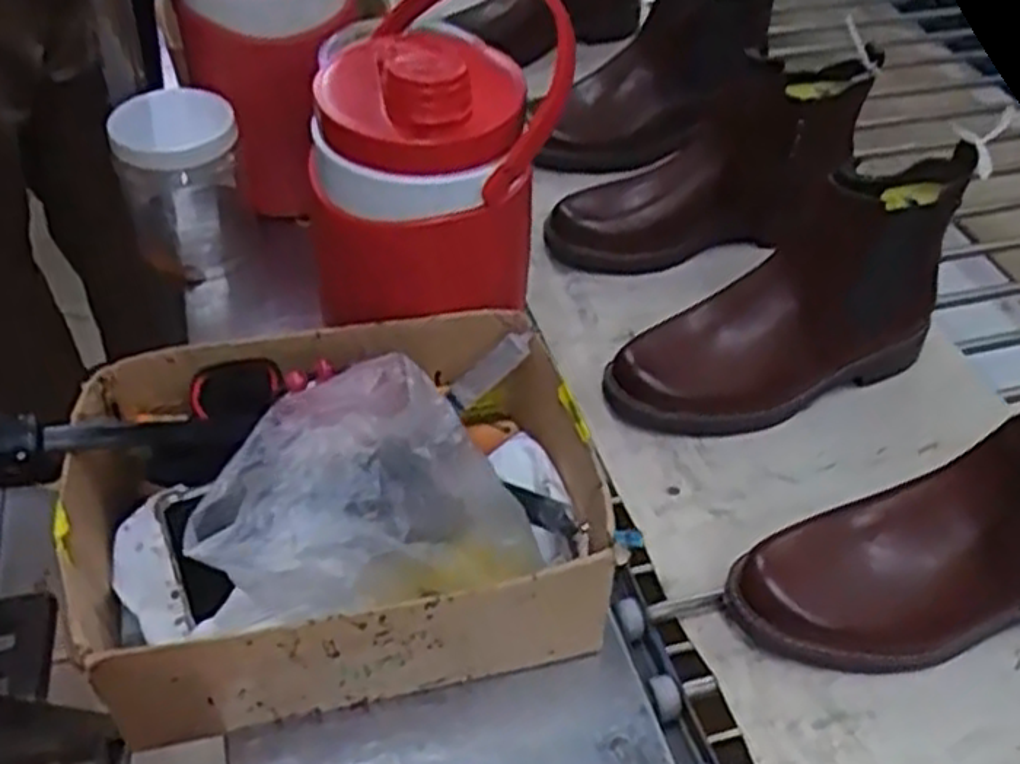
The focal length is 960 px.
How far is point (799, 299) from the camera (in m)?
0.665
